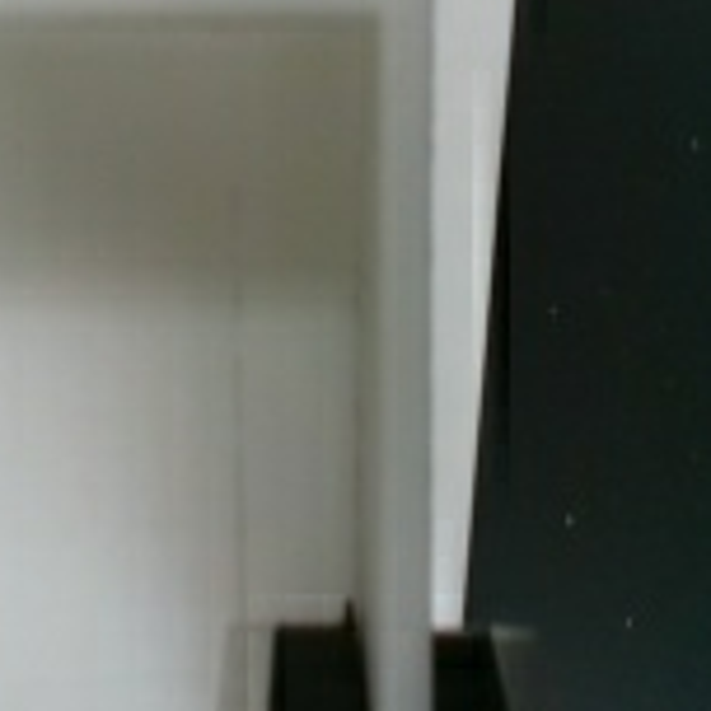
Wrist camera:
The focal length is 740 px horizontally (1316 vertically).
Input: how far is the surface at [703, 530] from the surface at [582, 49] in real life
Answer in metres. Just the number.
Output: 0.075
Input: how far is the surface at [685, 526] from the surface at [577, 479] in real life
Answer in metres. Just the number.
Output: 0.029
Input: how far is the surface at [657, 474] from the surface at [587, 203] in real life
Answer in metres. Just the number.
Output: 0.043
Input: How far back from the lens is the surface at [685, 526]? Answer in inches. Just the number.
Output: 7.5
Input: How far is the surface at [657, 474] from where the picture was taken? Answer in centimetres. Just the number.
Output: 18.9
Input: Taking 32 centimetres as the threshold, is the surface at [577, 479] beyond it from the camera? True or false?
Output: False
